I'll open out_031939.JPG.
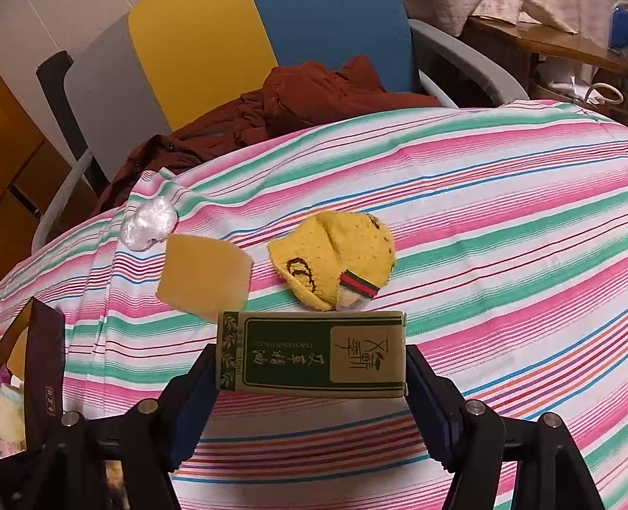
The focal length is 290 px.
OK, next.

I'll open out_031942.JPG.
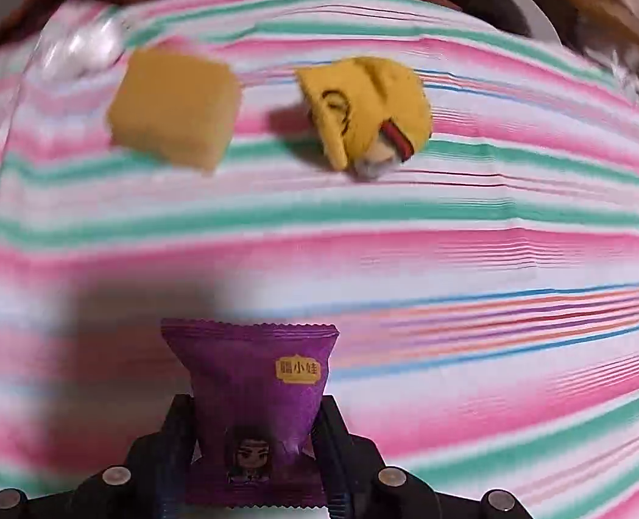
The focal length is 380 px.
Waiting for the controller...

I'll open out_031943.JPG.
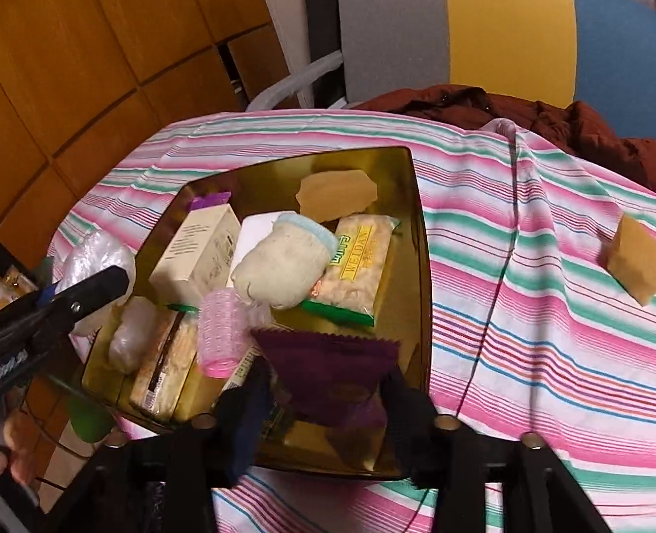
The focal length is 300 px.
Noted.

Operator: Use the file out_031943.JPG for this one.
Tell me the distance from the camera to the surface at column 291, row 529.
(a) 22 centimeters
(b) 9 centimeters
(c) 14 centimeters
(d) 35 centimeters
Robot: c
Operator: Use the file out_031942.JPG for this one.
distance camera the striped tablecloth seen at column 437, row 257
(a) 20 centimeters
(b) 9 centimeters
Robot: a
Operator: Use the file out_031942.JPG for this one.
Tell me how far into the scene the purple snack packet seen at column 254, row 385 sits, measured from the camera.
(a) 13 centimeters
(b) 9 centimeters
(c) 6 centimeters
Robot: b
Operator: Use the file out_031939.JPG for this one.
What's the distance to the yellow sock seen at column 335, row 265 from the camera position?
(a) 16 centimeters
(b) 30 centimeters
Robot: a
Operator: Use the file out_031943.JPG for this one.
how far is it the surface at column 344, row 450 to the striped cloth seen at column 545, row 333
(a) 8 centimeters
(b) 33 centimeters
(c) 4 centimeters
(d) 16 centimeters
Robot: d
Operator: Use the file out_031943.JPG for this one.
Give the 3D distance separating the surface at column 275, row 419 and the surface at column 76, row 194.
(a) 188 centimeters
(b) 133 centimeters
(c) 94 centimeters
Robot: c
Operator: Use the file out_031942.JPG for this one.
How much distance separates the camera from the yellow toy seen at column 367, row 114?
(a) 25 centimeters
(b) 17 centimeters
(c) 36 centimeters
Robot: b
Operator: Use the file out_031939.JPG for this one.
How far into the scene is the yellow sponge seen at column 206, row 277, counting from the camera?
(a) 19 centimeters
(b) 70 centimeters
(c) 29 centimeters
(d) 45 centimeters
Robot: a
